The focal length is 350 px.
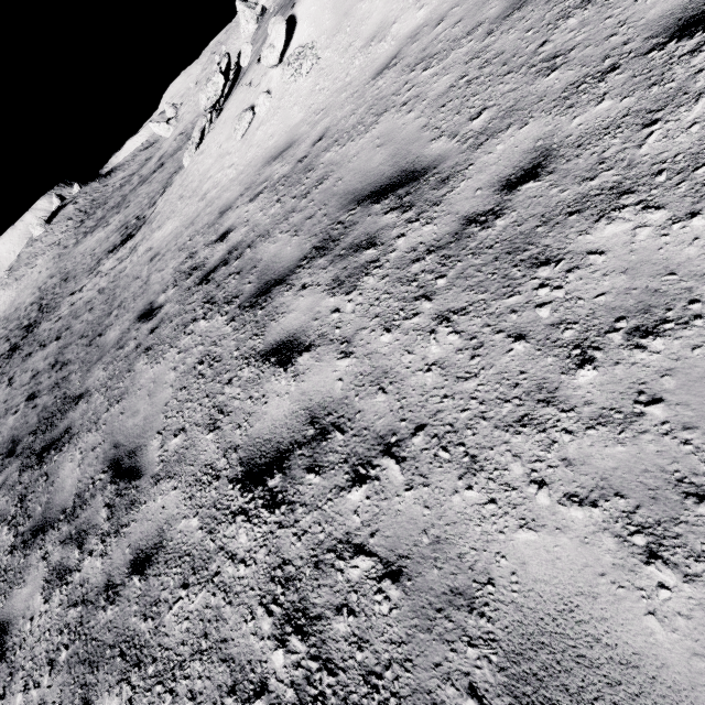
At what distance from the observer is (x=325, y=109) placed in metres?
6.11

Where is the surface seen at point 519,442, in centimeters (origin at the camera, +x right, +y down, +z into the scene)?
(78, 42, 165)

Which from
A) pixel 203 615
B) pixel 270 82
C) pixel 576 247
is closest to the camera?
pixel 576 247

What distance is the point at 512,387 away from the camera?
5.89ft

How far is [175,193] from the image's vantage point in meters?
11.9

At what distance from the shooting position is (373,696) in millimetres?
1476

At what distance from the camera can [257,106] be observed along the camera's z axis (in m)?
8.05

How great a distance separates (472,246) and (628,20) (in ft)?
6.69

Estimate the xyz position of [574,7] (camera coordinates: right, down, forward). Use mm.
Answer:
(1903, -2960, 3021)

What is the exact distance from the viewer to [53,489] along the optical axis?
4.77 m

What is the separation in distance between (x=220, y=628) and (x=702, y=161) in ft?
11.9

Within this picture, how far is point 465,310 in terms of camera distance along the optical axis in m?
2.21

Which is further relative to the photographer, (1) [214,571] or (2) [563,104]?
(2) [563,104]

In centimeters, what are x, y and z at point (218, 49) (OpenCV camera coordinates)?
(-1589, -3602, 4184)

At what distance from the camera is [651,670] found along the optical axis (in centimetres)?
110

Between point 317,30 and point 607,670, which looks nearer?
point 607,670

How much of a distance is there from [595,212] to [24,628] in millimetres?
5803

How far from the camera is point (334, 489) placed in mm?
2117

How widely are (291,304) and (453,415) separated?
7.02ft

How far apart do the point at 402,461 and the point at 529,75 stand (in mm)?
3334

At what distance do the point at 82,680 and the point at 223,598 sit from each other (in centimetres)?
145

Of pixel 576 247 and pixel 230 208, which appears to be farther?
pixel 230 208

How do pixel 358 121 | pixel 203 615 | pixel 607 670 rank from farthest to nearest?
pixel 358 121
pixel 203 615
pixel 607 670
